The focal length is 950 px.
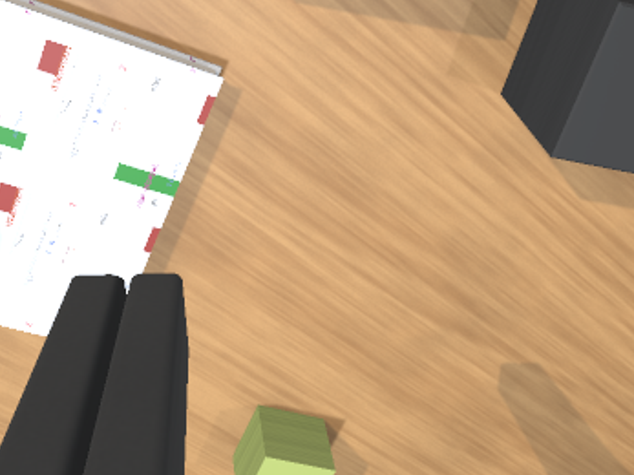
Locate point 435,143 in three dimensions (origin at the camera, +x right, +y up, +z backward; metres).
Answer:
(0.045, 0.036, -0.363)

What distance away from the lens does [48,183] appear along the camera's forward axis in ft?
1.099

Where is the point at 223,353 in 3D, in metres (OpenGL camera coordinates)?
(-0.039, -0.049, -0.401)

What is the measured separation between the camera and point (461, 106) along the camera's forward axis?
1.170ft

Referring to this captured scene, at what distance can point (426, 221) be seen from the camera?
382 millimetres

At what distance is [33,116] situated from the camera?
0.321 meters

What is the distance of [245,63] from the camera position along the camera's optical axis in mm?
334

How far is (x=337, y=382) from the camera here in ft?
1.375

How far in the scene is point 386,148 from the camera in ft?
1.185

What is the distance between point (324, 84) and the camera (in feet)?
1.126
